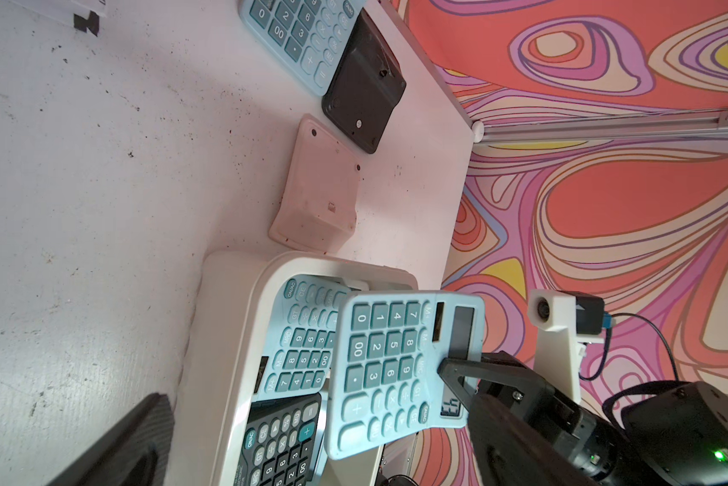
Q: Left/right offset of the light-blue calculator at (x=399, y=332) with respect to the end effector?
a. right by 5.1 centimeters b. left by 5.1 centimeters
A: a
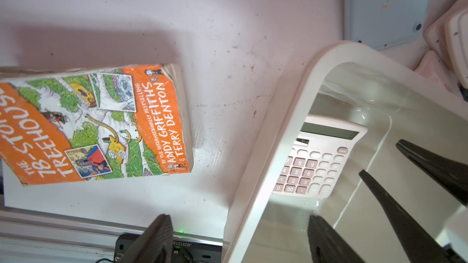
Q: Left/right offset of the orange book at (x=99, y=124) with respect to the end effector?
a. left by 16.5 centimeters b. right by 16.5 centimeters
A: a
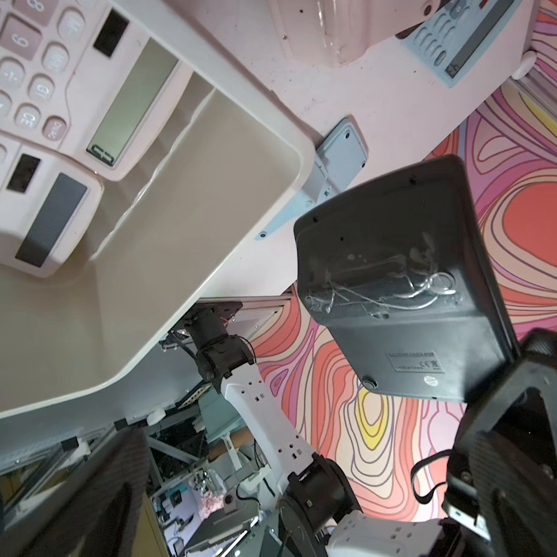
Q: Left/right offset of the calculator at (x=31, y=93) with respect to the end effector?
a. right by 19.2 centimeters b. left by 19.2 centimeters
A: b
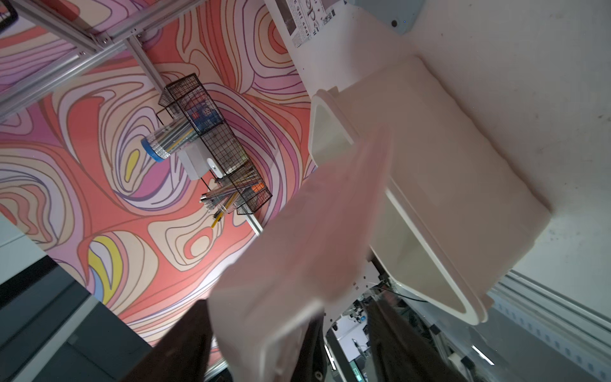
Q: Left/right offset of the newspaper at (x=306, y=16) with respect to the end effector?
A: Right by 1.7 centimeters.
